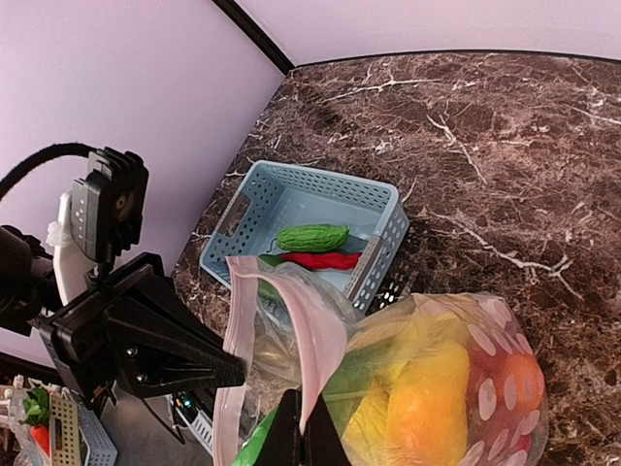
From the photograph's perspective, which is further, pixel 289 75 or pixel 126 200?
pixel 289 75

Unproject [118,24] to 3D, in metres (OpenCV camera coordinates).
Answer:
(-0.400, -0.456, 0.552)

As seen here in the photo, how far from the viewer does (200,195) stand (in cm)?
80.3

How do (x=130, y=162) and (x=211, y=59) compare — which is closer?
(x=130, y=162)

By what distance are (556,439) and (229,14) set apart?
102.0 centimetres

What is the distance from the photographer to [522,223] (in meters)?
0.343

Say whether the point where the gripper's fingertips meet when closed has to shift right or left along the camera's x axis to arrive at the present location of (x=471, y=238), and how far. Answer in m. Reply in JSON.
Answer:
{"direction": "right", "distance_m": 0.211}

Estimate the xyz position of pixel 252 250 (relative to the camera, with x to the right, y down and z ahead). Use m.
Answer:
(-0.089, 0.032, 0.597)

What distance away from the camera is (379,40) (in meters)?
0.616

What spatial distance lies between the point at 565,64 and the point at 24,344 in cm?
119.9

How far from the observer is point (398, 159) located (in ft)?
1.632

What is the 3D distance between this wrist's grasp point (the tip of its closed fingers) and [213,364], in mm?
79

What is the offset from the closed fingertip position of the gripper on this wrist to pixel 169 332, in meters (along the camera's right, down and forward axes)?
(-0.068, -0.001, 0.062)

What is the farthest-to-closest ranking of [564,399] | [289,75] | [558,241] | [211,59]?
[289,75]
[211,59]
[558,241]
[564,399]

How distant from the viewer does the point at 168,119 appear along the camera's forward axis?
700 millimetres

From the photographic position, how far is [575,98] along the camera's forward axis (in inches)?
13.53

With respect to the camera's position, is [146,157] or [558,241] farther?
[146,157]

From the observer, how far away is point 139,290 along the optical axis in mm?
173

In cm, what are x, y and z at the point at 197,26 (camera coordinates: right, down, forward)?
(-25.6, -50.6, 68.1)

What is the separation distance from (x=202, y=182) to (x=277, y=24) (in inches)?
17.56

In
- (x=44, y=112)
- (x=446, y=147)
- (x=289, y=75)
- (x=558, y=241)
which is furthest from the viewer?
(x=289, y=75)

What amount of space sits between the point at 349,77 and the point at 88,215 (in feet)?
2.168

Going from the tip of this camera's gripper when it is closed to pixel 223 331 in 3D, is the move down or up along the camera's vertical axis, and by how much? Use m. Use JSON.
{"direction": "down", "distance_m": 0.121}

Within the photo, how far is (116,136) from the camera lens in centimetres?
62.4

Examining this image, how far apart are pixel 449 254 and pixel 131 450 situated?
75.6cm

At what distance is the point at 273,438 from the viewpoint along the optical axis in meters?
0.067

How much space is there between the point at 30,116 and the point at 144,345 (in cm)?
62.5
